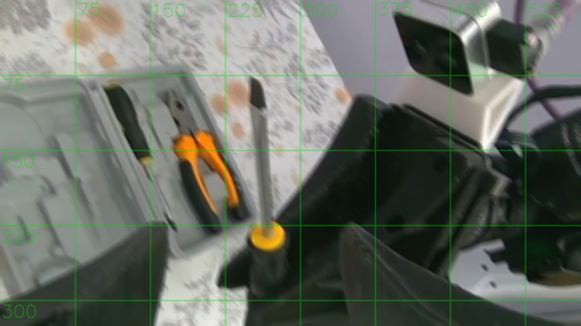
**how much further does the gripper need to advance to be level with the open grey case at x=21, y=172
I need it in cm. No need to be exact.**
15

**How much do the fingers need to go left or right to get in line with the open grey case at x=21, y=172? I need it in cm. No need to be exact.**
19 to the left

